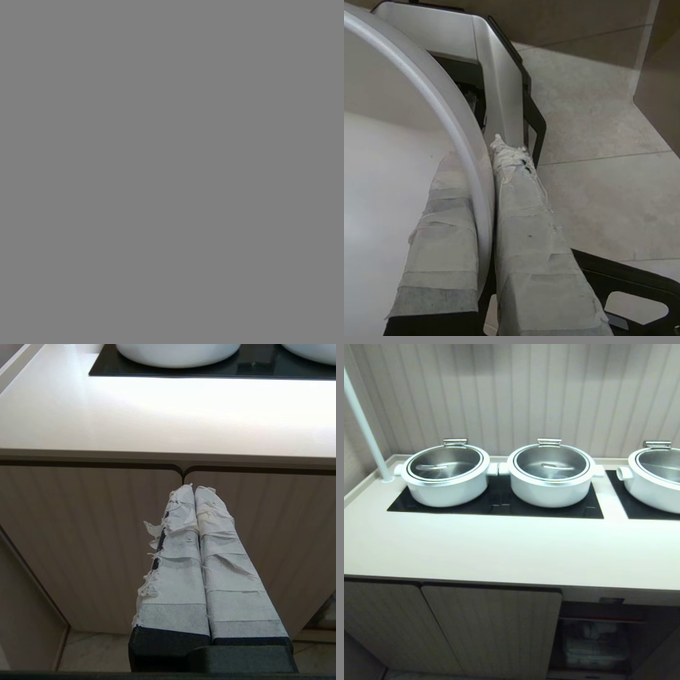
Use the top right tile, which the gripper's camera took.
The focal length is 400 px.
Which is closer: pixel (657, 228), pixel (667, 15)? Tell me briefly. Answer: Going with pixel (667, 15).
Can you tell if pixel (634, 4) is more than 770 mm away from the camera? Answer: Yes
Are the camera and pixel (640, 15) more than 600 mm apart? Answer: Yes
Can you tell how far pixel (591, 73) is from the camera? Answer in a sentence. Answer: I'd estimate 1122 mm.
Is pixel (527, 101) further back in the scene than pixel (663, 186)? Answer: No
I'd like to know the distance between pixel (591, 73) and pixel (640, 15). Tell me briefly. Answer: Approximately 176 mm.
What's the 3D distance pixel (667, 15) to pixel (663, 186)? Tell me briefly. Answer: Best guess: 481 mm.
